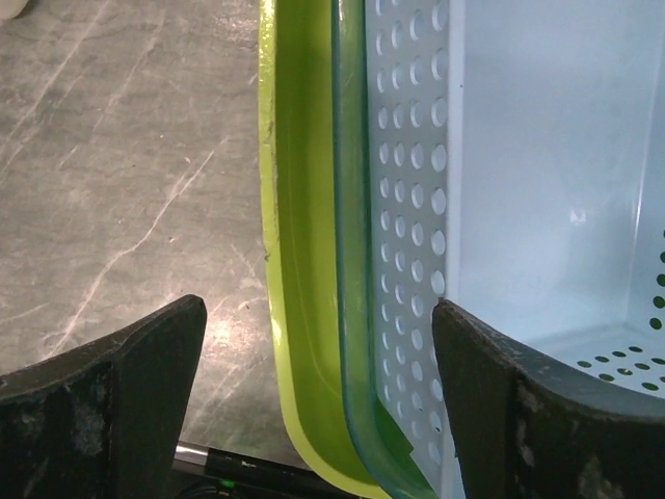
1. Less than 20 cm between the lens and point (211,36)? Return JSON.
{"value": false}
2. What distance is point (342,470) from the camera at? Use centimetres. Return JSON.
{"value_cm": 24.0}
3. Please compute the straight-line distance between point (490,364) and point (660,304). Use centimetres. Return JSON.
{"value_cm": 26.0}
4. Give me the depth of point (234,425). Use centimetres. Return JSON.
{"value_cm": 31.8}
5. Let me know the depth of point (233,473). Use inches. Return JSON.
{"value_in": 12.5}
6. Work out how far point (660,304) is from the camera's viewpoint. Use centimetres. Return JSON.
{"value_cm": 28.2}
